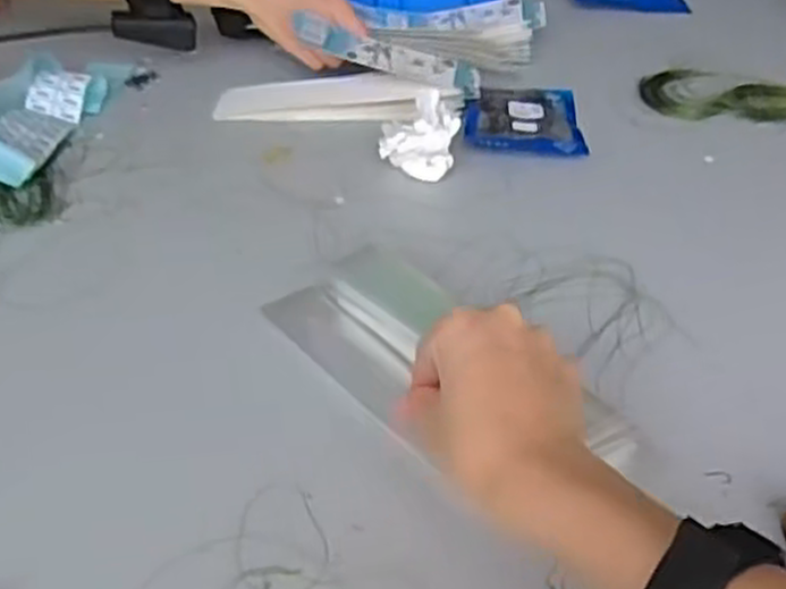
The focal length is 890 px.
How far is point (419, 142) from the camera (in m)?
0.65
